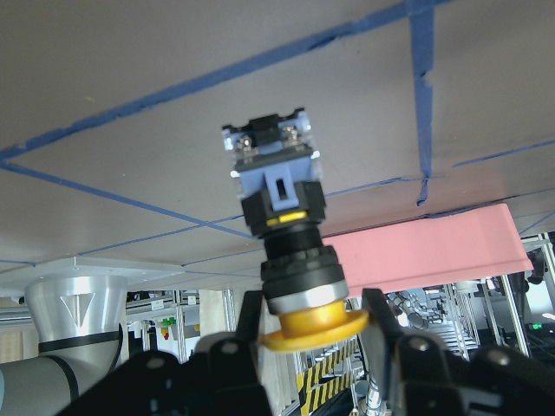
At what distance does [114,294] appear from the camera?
639 mm

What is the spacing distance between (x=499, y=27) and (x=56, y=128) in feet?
0.72

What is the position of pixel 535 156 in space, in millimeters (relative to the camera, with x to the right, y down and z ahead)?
(240, -48, 387)

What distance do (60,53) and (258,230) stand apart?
0.347 ft

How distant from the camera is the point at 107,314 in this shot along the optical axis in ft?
2.04

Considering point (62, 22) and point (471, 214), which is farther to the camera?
point (471, 214)

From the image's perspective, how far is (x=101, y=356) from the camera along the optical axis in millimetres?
611

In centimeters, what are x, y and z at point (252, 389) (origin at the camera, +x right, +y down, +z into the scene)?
(-0.7, 3.8, 8.4)

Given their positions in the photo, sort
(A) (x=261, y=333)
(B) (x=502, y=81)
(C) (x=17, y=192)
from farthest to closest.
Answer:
(C) (x=17, y=192) > (B) (x=502, y=81) > (A) (x=261, y=333)

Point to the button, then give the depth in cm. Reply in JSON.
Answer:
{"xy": [282, 234], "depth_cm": 12.9}

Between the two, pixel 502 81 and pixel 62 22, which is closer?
pixel 62 22

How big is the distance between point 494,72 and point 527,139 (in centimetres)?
15.0

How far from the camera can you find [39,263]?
0.52 metres

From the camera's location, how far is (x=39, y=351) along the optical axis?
59.0 cm

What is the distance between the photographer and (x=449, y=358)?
0.11 meters

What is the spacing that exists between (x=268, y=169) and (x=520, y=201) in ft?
1.97

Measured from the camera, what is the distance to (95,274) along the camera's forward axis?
59.1cm

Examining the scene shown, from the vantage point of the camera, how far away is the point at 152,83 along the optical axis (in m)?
0.18
